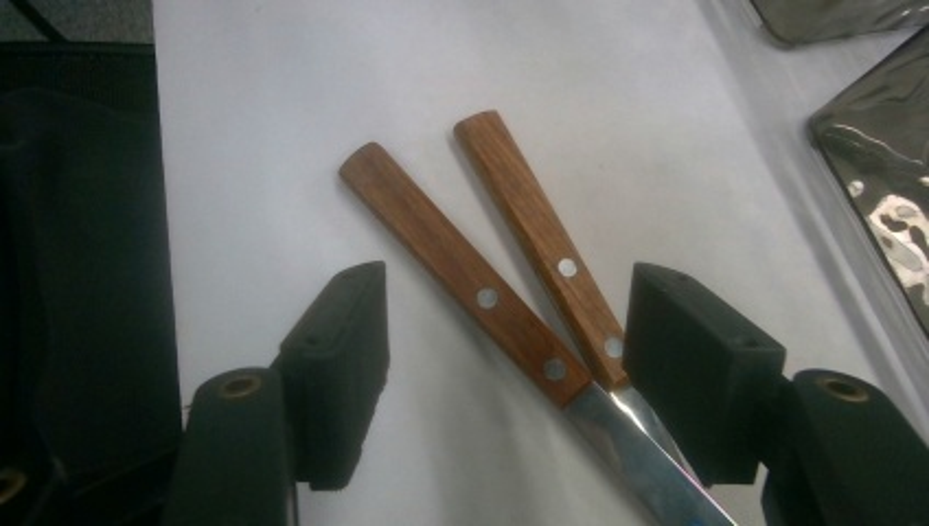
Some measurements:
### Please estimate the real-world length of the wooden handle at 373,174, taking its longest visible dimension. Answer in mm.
96

